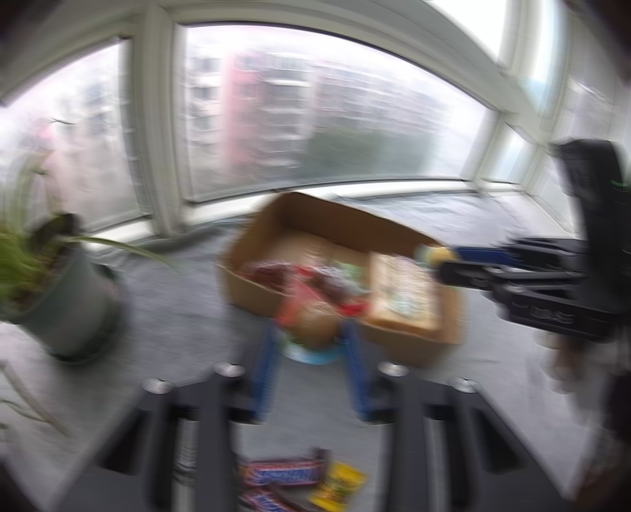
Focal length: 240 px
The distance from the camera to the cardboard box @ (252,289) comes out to 22.0 centimetres.
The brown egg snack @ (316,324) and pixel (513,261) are 16.1 centimetres apart.
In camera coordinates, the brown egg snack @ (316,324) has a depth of 11.0 centimetres.
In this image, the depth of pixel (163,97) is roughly 19.2 centimetres.
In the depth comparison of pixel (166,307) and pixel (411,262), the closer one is pixel (166,307).
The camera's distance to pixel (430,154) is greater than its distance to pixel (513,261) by 38.4 centimetres.
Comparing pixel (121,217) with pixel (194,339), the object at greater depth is pixel (121,217).
